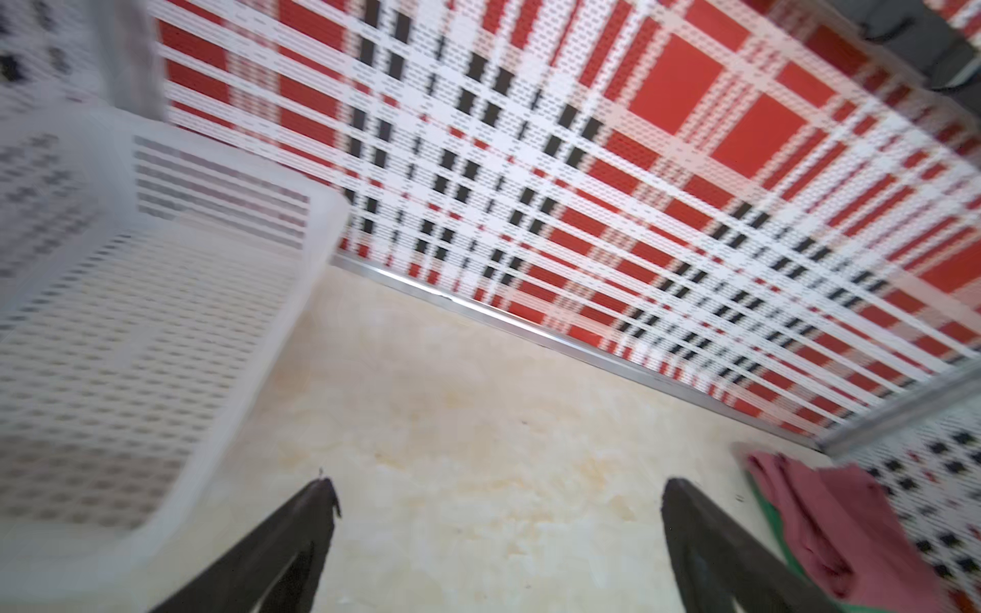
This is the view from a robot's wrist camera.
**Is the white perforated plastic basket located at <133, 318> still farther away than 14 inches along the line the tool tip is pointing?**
no

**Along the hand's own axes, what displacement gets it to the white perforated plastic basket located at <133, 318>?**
left by 13.2 inches / down by 2.7 inches / forward by 8.8 inches

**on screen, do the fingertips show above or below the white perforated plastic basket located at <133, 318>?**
below

